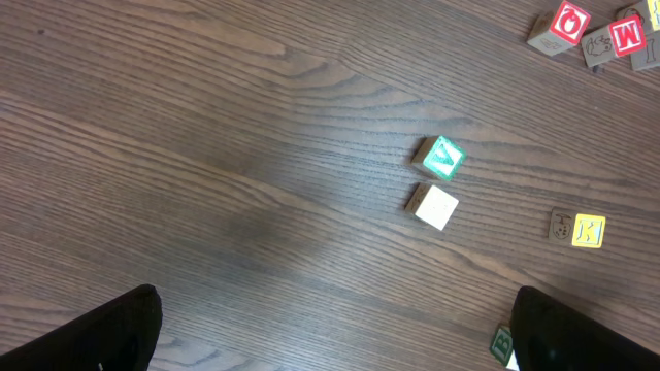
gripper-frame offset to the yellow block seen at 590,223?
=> 23.7 cm to the right; 9.1 cm down; 18.7 cm forward
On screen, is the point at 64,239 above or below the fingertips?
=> Above
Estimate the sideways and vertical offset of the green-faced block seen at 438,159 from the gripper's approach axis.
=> 9.2 cm to the right; 3.3 cm down
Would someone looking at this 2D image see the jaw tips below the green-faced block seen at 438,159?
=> Yes
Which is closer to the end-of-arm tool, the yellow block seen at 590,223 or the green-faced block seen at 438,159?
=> The green-faced block
